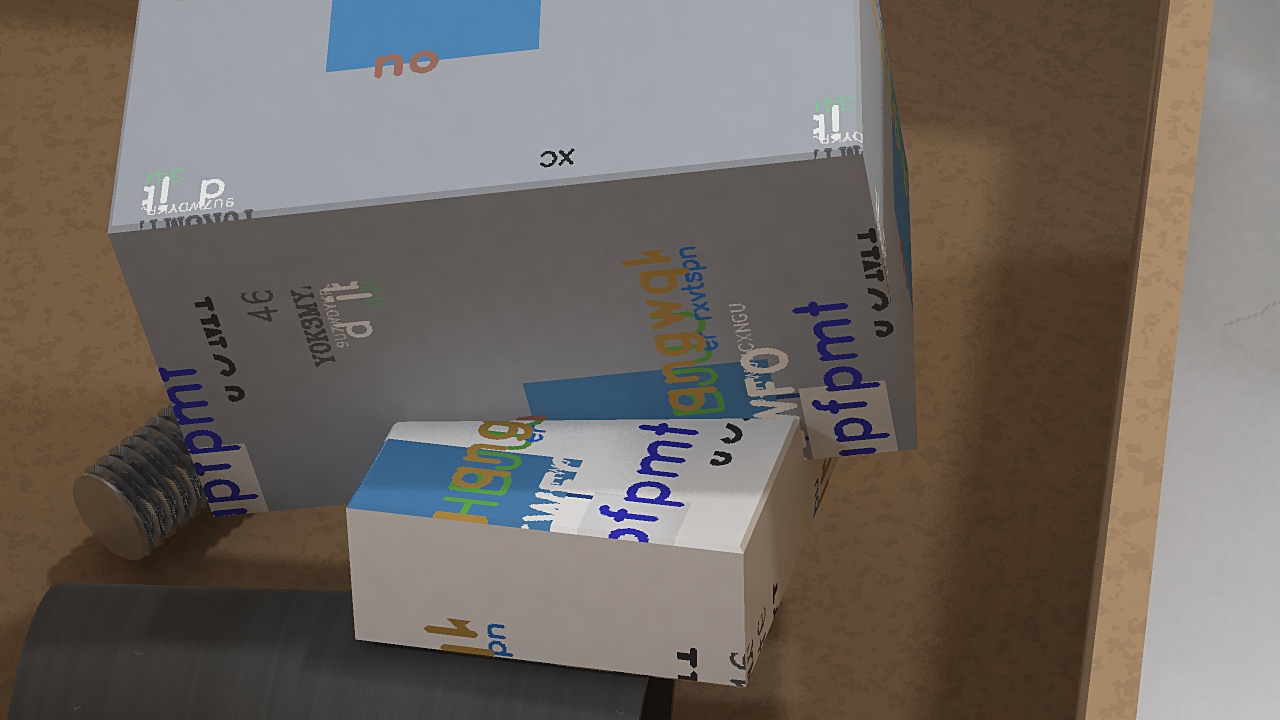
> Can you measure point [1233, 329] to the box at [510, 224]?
approx. 0.224m
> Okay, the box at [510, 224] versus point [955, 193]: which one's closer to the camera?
the box at [510, 224]
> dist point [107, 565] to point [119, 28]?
approx. 0.147m
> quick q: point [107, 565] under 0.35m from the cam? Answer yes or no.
no
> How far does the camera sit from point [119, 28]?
approx. 0.922m
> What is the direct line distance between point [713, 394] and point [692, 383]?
approx. 0.004m
